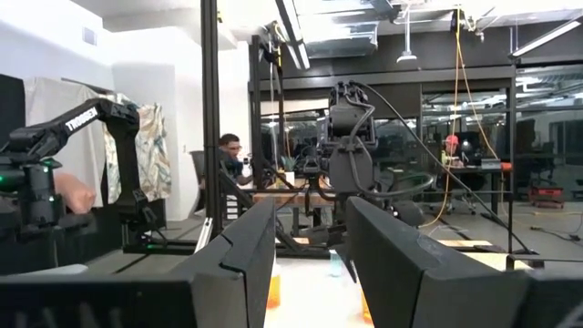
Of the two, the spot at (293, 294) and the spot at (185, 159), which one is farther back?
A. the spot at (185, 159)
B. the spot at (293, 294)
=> A.
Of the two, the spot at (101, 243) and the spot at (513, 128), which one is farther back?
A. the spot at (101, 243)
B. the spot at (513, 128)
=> B.
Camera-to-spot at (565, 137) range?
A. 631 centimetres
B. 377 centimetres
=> B.
